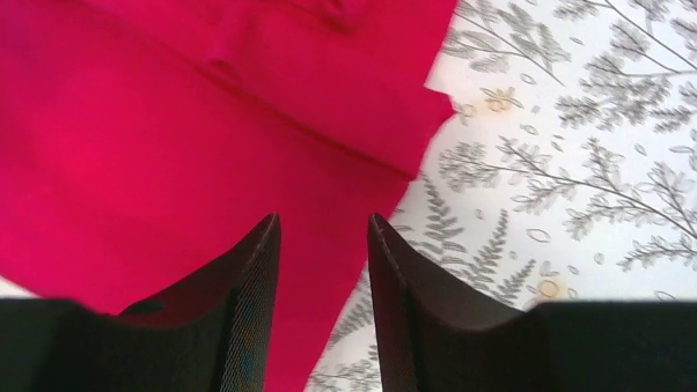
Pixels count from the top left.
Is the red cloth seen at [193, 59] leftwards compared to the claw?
yep

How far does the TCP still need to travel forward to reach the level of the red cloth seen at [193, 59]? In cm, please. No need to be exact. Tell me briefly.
9 cm along the approach axis.

